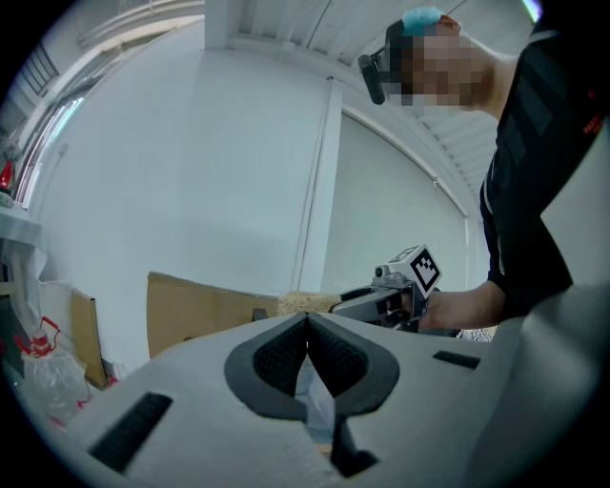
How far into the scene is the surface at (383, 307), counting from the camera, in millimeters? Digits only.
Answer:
168
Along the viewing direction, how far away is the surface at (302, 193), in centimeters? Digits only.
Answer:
67.2
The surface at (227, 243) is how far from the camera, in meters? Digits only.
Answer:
0.525
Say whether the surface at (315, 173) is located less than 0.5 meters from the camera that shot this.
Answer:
No
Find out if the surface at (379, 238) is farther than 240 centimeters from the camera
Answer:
No
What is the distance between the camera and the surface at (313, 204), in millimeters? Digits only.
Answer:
672
